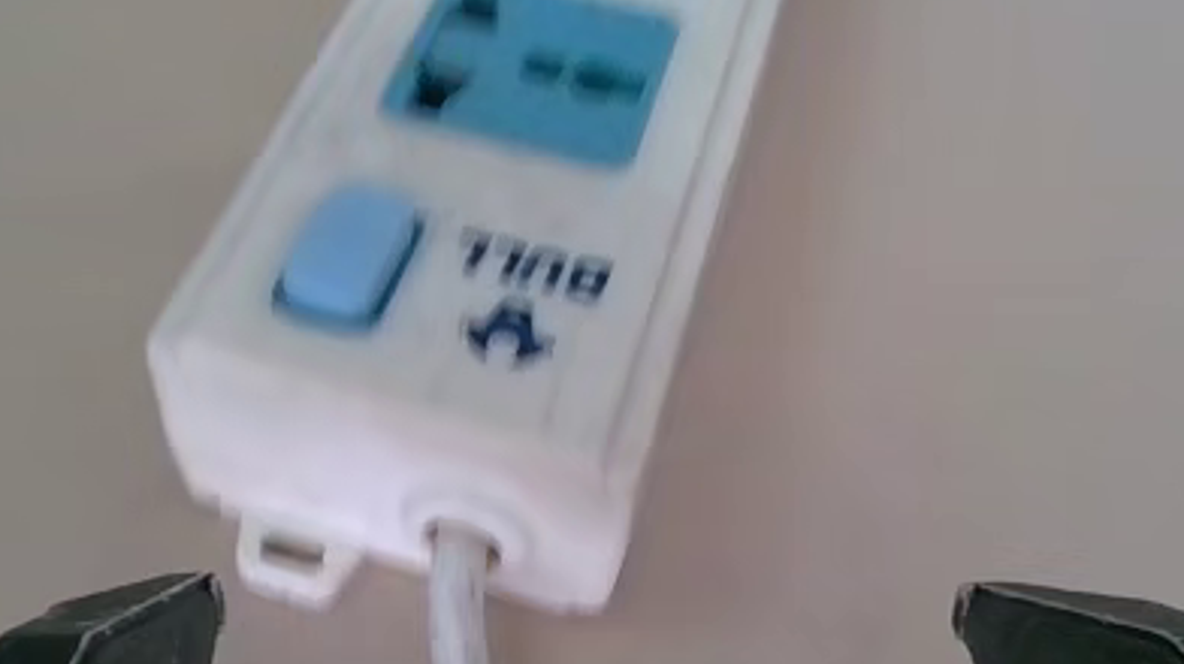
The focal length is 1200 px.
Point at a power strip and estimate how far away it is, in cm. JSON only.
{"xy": [421, 330], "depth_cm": 14.0}
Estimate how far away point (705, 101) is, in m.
0.167
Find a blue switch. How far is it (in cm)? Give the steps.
Pixel: (360, 236)
Endpoints: (299, 232), (397, 280)
Size in the image = √((397 − 299)² + (280 − 232)²) = 109 px
True size ≈ 1.3 cm
Depth = focal length × true size ÷ size in the image = 1200 × 1.3 ÷ 109 = 14.3 cm
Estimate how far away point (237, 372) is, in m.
0.137
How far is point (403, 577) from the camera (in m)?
0.165
